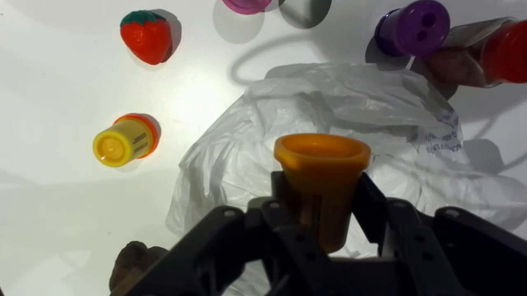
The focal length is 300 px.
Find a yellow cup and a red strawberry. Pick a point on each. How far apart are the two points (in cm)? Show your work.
Yellow cup: at (127, 141), depth ≈ 28.7 cm
Red strawberry: at (145, 27), depth ≈ 27.0 cm
Offset in the image plane ≈ 10.4 cm
Depth offset = 28.7 - 27.0 = 1.7 cm
Straight-line distance = √(offset in the image plane² + depth offset²) = √(10.4² + 1.7²) = 10.5 cm
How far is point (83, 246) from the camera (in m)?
0.386
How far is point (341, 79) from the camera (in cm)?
30.5
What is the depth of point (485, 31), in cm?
23.7
